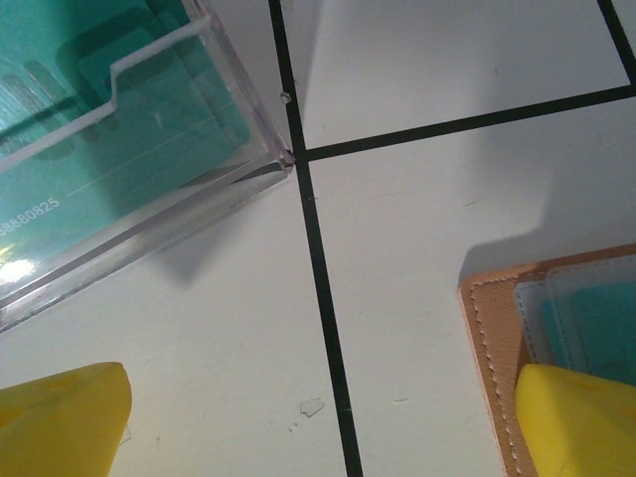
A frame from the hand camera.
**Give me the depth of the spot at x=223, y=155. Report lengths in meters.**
Roughly 0.110 m from the viewpoint.

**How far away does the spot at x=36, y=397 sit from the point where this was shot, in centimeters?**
Approximately 7.3 cm.

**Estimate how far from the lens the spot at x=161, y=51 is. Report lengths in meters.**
Around 0.080 m.

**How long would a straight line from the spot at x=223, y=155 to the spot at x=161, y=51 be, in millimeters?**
Roughly 34 mm in a straight line.

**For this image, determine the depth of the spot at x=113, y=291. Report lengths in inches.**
4.5 in or so.

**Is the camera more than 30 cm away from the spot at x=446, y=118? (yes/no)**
no

